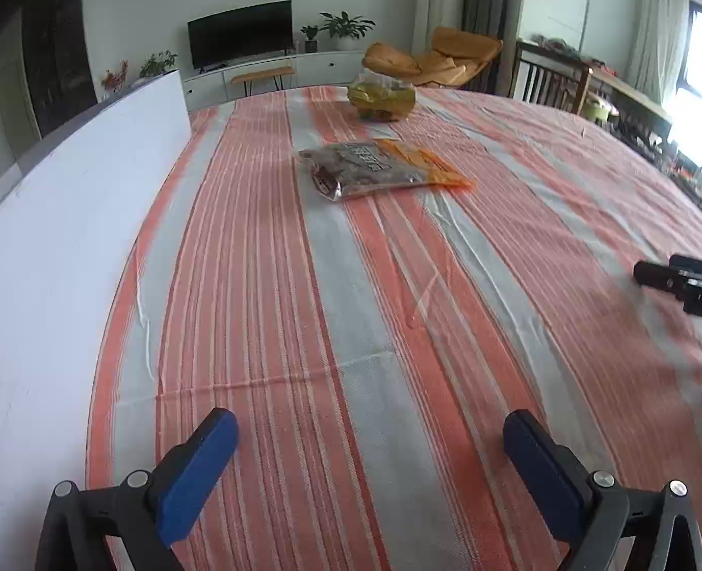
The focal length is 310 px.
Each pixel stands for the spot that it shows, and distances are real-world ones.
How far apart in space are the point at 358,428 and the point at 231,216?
0.136 meters

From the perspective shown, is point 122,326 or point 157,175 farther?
point 157,175

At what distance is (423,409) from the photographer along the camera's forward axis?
9.2cm

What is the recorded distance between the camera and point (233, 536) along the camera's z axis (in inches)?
2.54

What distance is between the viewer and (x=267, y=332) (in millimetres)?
114

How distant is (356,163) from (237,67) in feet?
8.738

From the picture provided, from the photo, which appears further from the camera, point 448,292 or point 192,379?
point 448,292

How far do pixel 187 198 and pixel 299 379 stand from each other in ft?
0.527

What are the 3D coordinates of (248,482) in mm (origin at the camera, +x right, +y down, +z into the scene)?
(-32, 57, 77)

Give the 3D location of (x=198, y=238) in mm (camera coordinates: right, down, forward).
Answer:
(-84, -27, 158)

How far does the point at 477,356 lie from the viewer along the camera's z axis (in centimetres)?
10.5

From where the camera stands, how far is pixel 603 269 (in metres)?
0.139

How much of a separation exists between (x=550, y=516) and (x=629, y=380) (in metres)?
0.085

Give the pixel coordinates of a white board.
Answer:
(59, 255)

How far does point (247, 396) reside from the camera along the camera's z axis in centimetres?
9.7

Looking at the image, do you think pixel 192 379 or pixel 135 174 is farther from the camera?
pixel 135 174

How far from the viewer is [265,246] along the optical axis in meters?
0.149

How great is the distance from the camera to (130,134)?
185 millimetres
